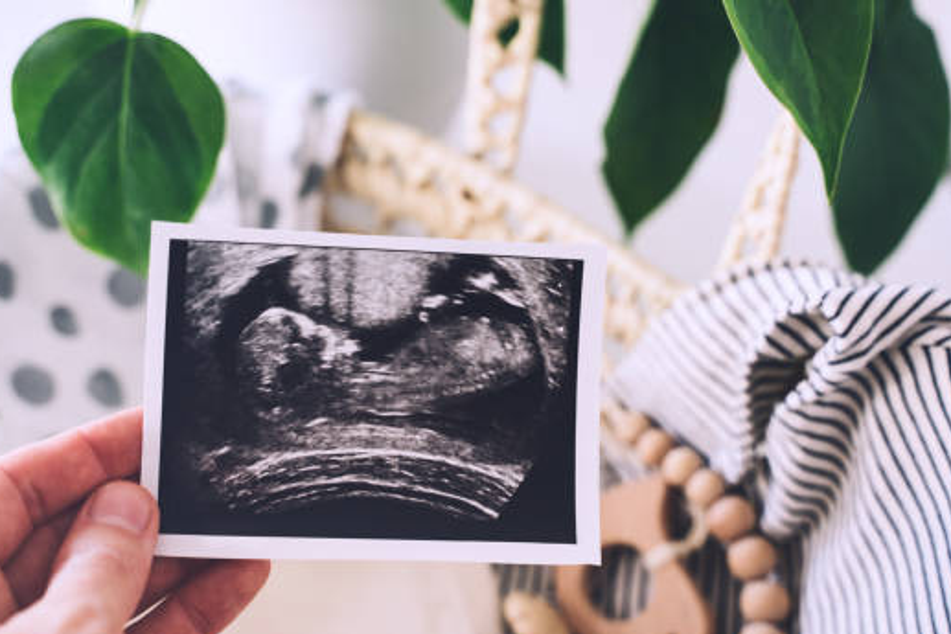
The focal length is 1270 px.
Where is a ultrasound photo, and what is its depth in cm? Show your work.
Pixel: (368, 394)
Edge pixels: (148, 379), (593, 416)
Apparent size = √((593 - 148)² + (416 - 379)²) = 447 px
Actual size ≈ 11.4 cm
Distance = focal length × actual size / apparent size = 1270 × 11.4 / 447 = 32.4 cm
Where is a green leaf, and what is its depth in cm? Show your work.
Pixel: (116, 131)
Edge pixels: (76, 21), (146, 267)
Apparent size = √((146 - 76)² + (267 - 21)²) = 256 px
Actual size ≈ 7.3 cm
Distance = focal length × actual size / apparent size = 1270 × 7.3 / 256 = 36.2 cm
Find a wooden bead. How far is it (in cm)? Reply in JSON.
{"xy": [539, 627], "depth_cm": 41.5}
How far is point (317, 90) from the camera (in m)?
0.467
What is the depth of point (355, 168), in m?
0.485
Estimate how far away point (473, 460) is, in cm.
32.6
